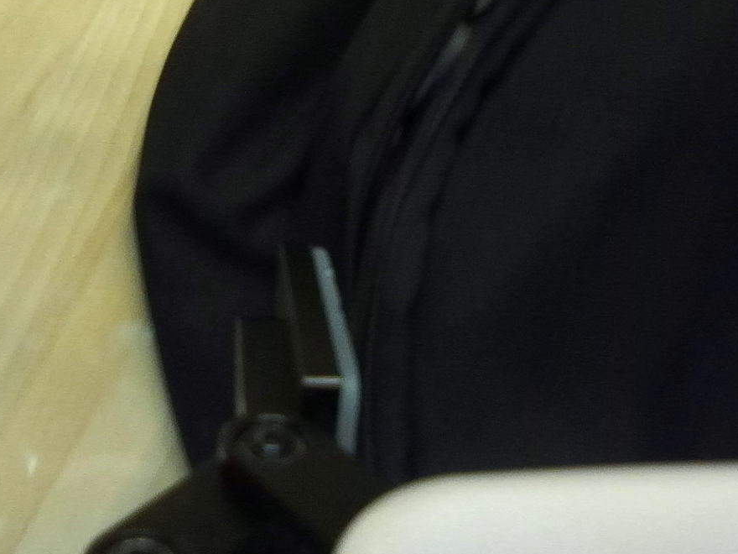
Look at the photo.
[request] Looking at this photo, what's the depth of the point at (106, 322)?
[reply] 23.5 cm from the camera.
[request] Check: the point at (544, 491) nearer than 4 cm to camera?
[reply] no
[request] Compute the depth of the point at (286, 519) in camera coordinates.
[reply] The camera is 9.6 cm from the point at (286, 519).
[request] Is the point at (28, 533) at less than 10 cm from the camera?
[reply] no
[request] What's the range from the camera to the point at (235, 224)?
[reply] 23.4 cm.
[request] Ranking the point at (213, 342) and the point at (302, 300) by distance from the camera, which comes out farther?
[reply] The point at (213, 342) is more distant.
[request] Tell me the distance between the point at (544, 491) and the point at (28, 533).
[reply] That's roughly 19.6 cm.
